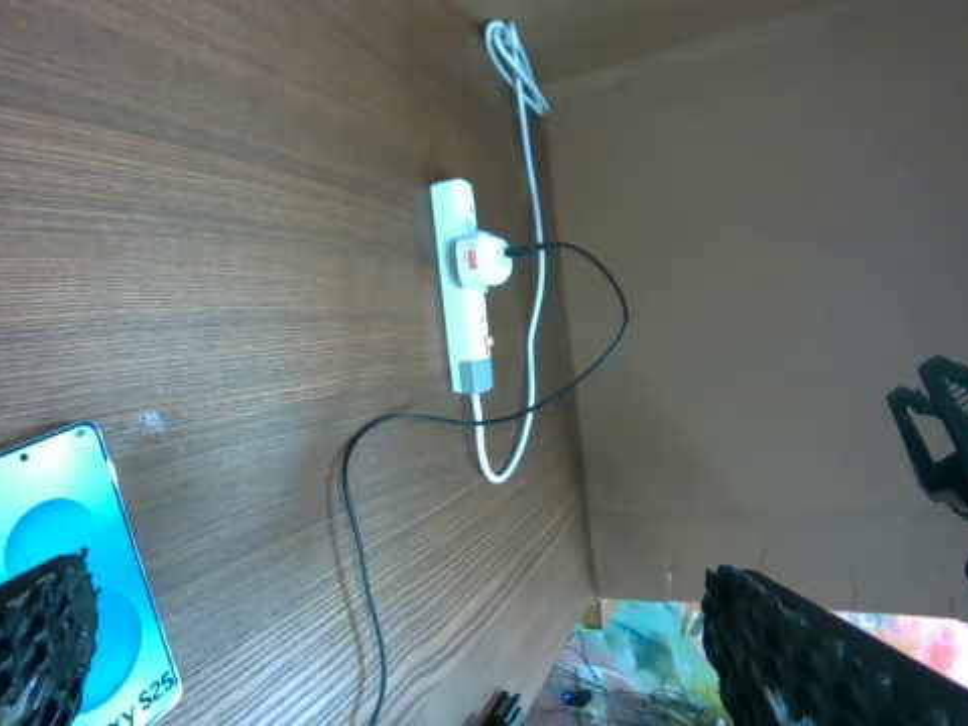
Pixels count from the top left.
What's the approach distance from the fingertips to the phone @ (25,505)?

5.4 inches

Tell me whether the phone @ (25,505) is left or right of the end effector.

Left

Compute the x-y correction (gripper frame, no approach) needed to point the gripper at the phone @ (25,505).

Left: 6.1 inches; down: 3.6 inches

